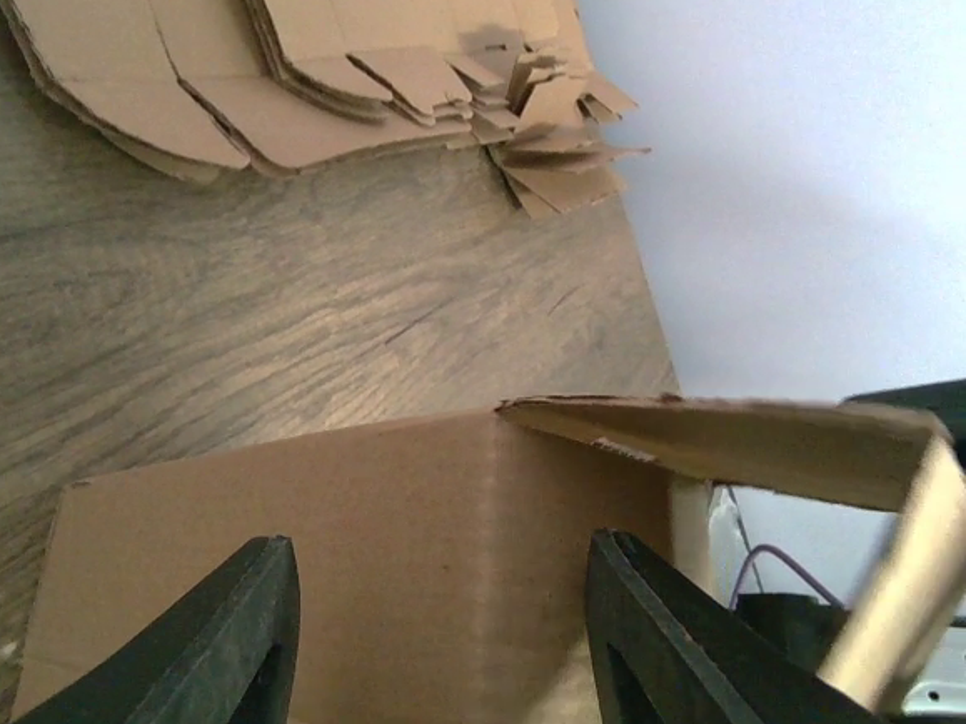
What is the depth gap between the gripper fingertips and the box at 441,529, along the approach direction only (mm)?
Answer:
Roughly 11 millimetres
